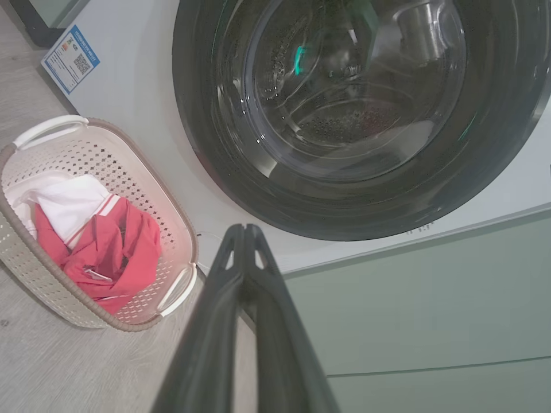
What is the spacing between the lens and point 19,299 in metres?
0.37

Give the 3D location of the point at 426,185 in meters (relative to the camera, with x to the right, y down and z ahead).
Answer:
(0.233, -0.032, 0.453)

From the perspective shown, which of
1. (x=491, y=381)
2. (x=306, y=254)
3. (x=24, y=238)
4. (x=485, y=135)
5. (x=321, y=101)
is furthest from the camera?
(x=491, y=381)

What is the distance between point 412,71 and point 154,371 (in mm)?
687

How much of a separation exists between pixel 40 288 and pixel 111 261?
9.7cm

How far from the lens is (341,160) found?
1.676ft

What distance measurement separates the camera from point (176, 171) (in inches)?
22.12

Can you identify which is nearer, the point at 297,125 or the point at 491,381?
the point at 297,125

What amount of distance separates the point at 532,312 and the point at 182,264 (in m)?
0.72

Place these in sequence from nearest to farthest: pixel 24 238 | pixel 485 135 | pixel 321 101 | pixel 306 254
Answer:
pixel 24 238, pixel 485 135, pixel 321 101, pixel 306 254

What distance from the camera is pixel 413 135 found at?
1.443ft

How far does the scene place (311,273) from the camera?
652mm

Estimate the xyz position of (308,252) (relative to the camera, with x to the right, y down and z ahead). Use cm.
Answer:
(6.9, 9.7, 60.0)

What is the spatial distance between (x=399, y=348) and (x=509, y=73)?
2.154 feet

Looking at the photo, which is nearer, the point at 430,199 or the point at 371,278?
the point at 430,199

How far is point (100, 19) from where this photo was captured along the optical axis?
1.445ft

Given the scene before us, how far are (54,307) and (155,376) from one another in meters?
0.26

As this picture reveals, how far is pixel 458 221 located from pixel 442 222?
0.085ft

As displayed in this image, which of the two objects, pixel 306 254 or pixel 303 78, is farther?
pixel 306 254

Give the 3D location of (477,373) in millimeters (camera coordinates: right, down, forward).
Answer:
(530, 437, 731)

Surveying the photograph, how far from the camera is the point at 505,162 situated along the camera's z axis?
397 mm

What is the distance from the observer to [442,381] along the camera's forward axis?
0.78 metres

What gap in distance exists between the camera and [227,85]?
444 millimetres
